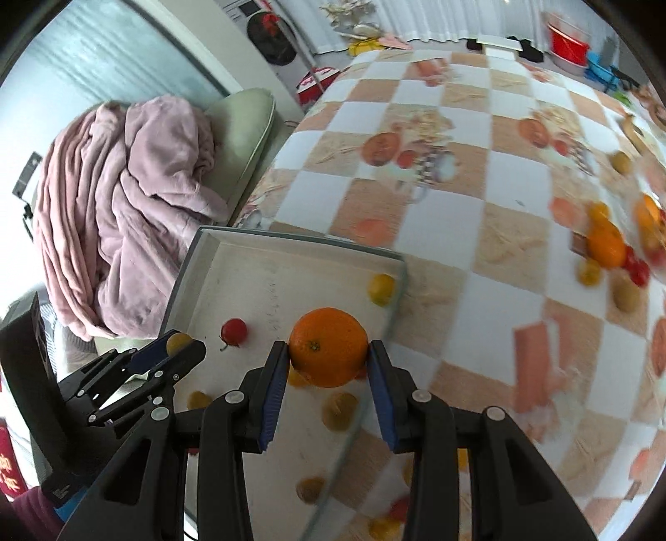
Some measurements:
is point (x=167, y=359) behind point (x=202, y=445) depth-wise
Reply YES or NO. YES
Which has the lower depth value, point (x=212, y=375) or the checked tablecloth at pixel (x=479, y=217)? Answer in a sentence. The checked tablecloth at pixel (x=479, y=217) sits closer.
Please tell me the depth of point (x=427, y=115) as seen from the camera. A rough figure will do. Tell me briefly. 0.22 m, roughly.
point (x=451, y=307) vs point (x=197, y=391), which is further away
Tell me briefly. Point (x=197, y=391), I'd say.
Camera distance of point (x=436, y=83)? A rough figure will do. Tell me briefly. Around 0.23 m.
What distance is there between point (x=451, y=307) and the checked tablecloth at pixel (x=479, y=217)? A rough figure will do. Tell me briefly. Roughly 0.08 m.
